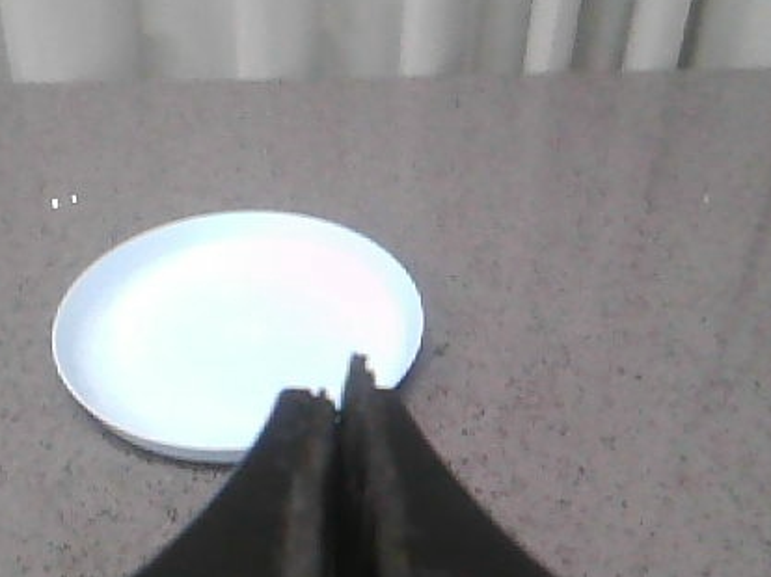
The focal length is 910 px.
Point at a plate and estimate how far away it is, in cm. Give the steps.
Position in the image: (205, 315)
Opposite edges: (77, 400), (387, 252)
Span in pixels = √((387 − 77)² + (400 − 252)²) = 344 px
Physical span ≈ 18.1 cm
Distance from the camera = focal length × physical span ÷ span in pixels = 910 × 18.1 ÷ 344 = 47.9 cm
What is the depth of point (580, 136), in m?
0.656
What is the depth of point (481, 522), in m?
0.086
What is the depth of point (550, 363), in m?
0.460
